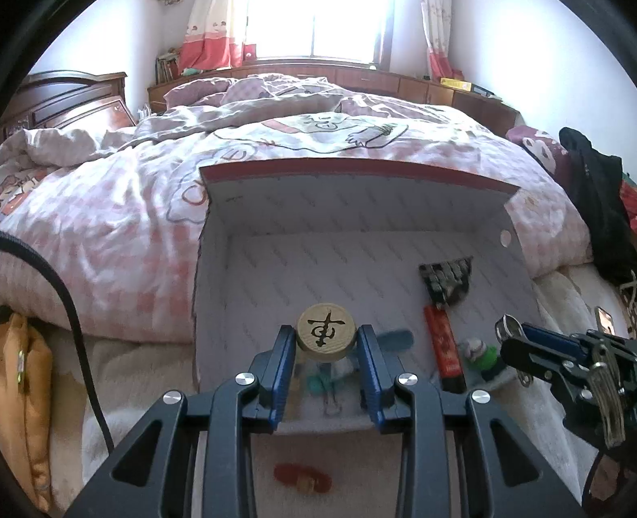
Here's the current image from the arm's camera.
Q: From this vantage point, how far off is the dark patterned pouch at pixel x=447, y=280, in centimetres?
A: About 19.0 centimetres.
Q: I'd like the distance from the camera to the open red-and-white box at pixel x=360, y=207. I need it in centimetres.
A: About 20.7 centimetres.
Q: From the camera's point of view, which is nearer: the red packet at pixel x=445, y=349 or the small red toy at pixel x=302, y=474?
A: The small red toy.
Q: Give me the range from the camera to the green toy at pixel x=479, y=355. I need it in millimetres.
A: About 159 millimetres.
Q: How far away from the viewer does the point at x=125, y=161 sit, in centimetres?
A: About 27.7 centimetres.
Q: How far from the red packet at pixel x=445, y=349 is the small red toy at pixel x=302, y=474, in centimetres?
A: About 14.5 centimetres.
